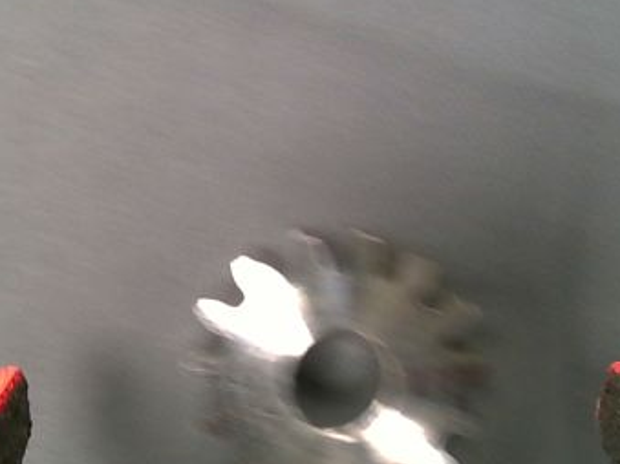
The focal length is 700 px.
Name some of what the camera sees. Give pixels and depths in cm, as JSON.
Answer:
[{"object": "smaller gear", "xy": [335, 371], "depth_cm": 12.3}]

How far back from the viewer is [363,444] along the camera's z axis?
0.122 meters

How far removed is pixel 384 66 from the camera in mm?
128

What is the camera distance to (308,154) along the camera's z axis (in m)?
0.127

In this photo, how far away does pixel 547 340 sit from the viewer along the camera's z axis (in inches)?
5.30

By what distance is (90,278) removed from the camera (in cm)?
12.4

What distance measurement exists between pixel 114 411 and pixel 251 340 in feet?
0.095

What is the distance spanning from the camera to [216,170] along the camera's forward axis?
126 millimetres

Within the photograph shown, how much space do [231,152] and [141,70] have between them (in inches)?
0.87

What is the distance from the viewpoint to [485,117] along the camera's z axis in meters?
0.131

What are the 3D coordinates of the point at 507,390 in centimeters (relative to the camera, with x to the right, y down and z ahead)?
(3.7, 3.0, 13.5)

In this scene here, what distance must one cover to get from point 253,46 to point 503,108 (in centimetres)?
4.7

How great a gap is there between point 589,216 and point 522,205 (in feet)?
0.043

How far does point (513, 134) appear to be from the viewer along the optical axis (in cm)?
13.1

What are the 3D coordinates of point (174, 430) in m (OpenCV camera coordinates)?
(-0.025, 0.036, 0.129)
